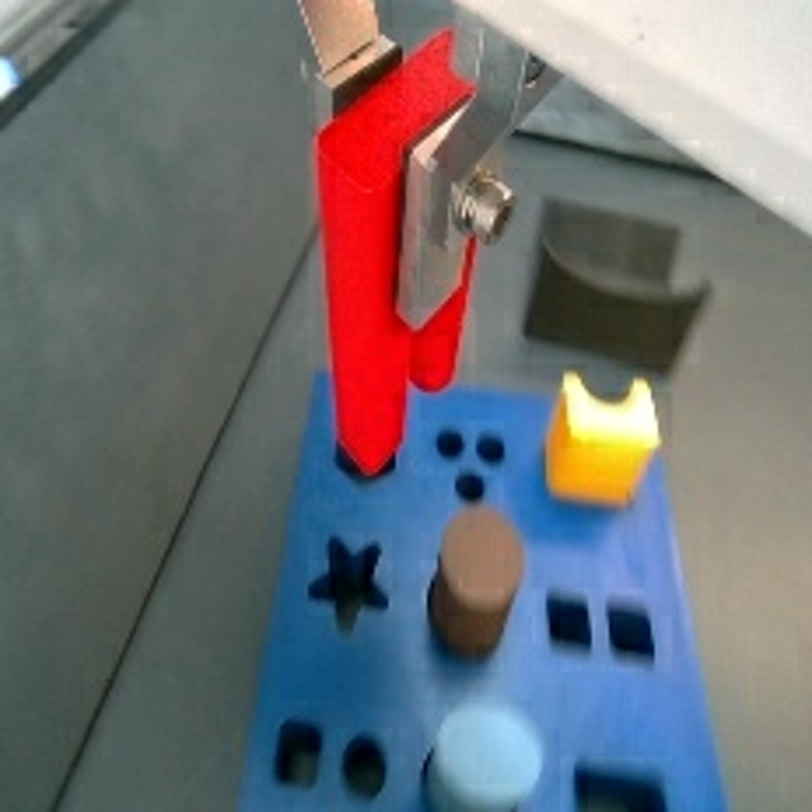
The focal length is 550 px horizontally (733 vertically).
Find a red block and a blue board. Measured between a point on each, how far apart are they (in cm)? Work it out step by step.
Red block: at (376, 351), depth ≈ 15.6 cm
Blue board: at (600, 652), depth ≈ 29.0 cm
Offset in the image plane ≈ 17.2 cm
Depth offset = 29.0 - 15.6 = 13.4 cm
Distance = sqrt(offset in the image plane^2 + depth offset^2) = sqrt(17.2^2 + 13.4^2) = 21.8 cm
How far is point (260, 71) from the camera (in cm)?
51.6
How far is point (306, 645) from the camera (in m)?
0.30
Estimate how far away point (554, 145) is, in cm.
60.3
